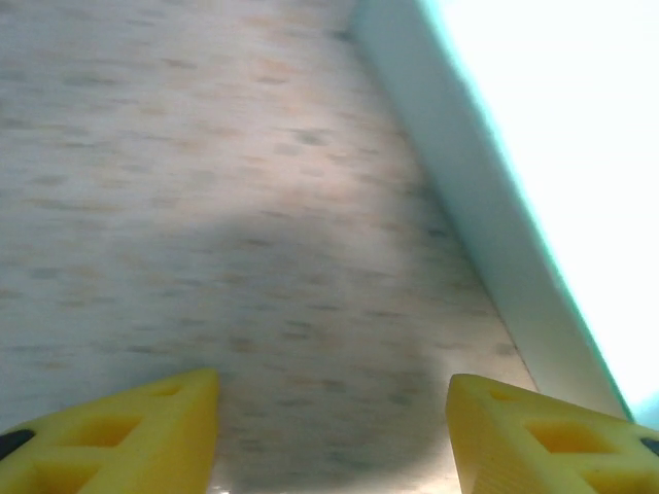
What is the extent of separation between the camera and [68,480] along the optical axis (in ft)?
0.19

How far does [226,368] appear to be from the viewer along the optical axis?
0.09m

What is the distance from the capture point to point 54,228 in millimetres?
88

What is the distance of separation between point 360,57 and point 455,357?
0.258 ft

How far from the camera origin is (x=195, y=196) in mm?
92

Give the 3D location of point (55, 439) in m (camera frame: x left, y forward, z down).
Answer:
(0.043, 0.062, 0.030)

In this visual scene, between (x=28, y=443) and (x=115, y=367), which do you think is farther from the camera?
(x=115, y=367)

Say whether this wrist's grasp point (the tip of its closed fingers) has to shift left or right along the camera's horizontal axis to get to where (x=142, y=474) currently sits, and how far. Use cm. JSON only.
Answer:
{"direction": "left", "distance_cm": 2.8}

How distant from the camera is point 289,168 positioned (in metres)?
0.10

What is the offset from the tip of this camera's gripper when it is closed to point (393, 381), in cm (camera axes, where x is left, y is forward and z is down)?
(-1.5, 0.7, -0.1)

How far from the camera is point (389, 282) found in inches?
3.90

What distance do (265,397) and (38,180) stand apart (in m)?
0.07

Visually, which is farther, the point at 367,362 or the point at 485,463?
the point at 367,362

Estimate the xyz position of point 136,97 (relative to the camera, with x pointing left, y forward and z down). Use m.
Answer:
(0.044, 0.090, -0.034)

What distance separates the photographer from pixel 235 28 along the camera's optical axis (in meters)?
0.09

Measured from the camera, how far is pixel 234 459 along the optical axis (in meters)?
0.09

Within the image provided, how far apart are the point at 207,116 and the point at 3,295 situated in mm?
59

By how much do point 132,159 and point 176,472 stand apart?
2.57 inches

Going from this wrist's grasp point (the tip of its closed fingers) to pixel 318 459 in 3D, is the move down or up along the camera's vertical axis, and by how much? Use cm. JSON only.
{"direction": "down", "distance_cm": 1.8}

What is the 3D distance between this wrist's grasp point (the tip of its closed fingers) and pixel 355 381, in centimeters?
0.8

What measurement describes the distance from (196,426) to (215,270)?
1.31 inches

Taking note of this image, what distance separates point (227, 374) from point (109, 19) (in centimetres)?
8.5

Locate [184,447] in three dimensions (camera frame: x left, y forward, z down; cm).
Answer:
(2.7, 7.3, 3.7)

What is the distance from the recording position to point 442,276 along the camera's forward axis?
0.10 m

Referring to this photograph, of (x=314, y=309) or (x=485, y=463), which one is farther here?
(x=314, y=309)
